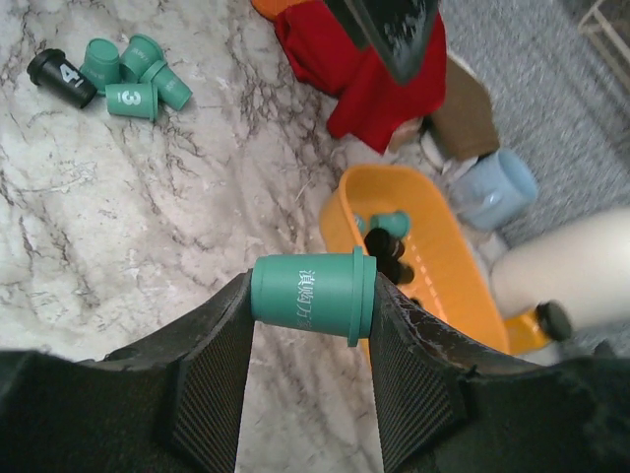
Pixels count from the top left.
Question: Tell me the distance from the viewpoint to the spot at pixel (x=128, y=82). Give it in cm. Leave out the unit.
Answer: 37.1

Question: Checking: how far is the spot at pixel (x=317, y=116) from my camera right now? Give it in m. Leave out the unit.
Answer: 0.519

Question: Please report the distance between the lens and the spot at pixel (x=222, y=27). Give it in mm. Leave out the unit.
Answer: 497

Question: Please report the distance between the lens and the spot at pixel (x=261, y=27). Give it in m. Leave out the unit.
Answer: 0.543

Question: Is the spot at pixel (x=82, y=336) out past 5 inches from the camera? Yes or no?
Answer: Yes

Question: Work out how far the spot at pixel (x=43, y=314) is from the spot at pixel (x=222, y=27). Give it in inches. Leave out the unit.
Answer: 16.1

